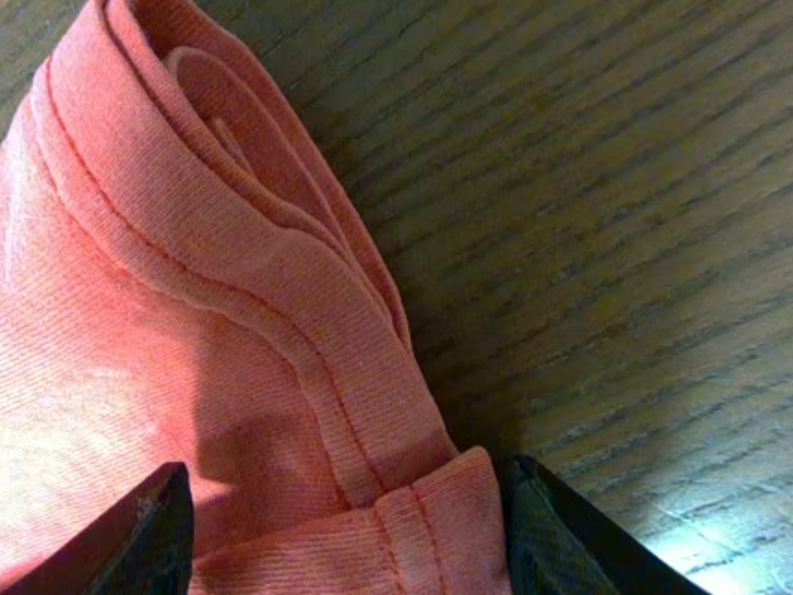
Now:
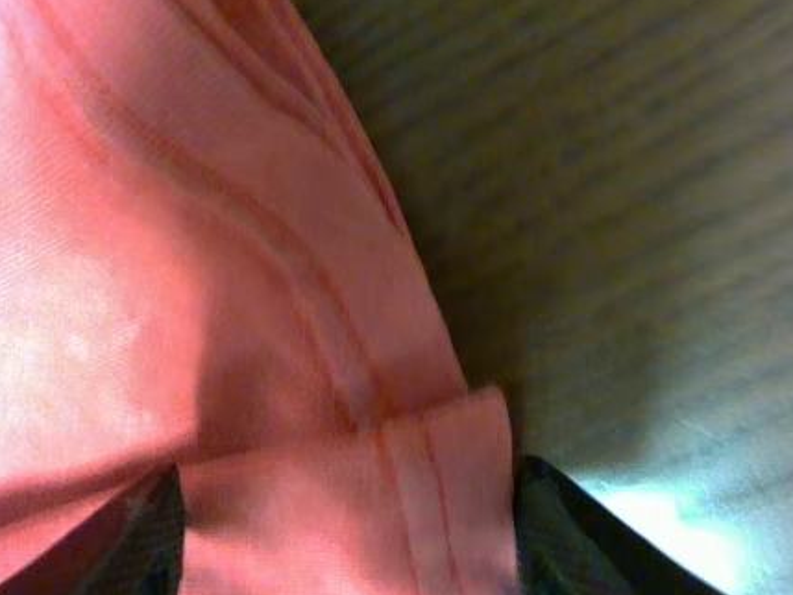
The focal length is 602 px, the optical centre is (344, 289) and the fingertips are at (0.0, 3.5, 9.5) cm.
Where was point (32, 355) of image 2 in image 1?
[55, 456]
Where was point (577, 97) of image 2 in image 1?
[579, 213]
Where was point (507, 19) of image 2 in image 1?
[509, 145]
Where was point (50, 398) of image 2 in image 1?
[72, 495]
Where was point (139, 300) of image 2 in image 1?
[156, 403]
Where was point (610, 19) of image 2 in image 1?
[607, 145]
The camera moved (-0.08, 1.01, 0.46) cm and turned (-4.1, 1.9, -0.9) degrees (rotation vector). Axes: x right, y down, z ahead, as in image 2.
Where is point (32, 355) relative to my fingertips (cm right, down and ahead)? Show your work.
Same point in image 1: (55, 456)
Lens distortion: small
With the camera's turn undone = (55, 456) rotated by (4.1, -1.9, 0.9) degrees = (33, 408)
Parallax in y = 408 - 355 = 53 px
Pixels from centre = 408 - 289 = 119 px
Depth = (focal length × move down - pixels from centre × move ahead) / parallax = (602 × 1.01 - 119 × 0.46) / 53 = (608.02 - 54.74) / 53 = 553.28 / 53 = 10.4 cm
Right of the camera = (x - centre x) × depth / focal length = (32 - 344) × 10.4 / 602 = -5.4 cm
Down from the camera = (y - centre y) × depth / focal length = (355 - 289) × 10.4 / 602 = 1.1 cm
Offset = (right, down, depth) - fingertips = (-5.4, 1.1, 10.4) - (0.0, 3.5, 9.5) = (-5.4, -2.4, 0.9) cm
Between the fingers? no
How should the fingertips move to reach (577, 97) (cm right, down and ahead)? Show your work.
Same point in image 1: (579, 213)
Lens distortion: small
With the camera's turn undone = (579, 213) rotated by (4.1, -1.9, 0.9) degrees = (560, 174)
Parallax in y = 174 - 97 = 77 px
Pixels from centre = 174 - 289 = -115 px
Depth = (focal length × move down - pixels from centre × move ahead) / parallax = (602 × 1.01 - (-115) × 0.46) / 77 = (608.02 - (-52.9)) / 77 = 660.92 / 77 = 8.6 cm
Right of the camera = (x - centre x) × depth / focal length = (577 - 344) × 8.6 / 602 = 3.3 cm
Down from the camera = (y - centre y) × depth / focal length = (97 - 289) × 8.6 / 602 = -2.7 cm
Offset = (right, down, depth) - fingertips = (3.3, -2.7, 8.6) - (0.0, 3.5, 9.5) = (3.3, -6.2, -0.9) cm
Between the fingers? no
